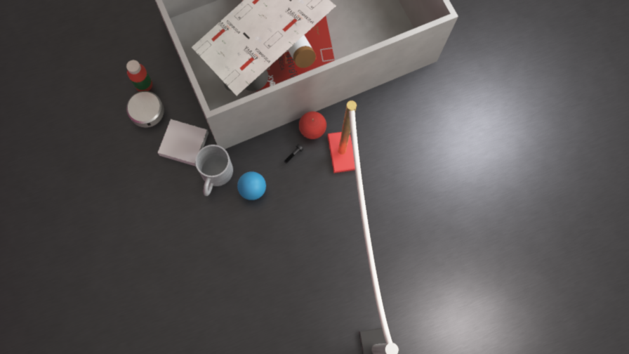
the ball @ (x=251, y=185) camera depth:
140 centimeters
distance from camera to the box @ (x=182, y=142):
147 centimeters
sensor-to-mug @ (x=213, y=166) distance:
148 centimeters
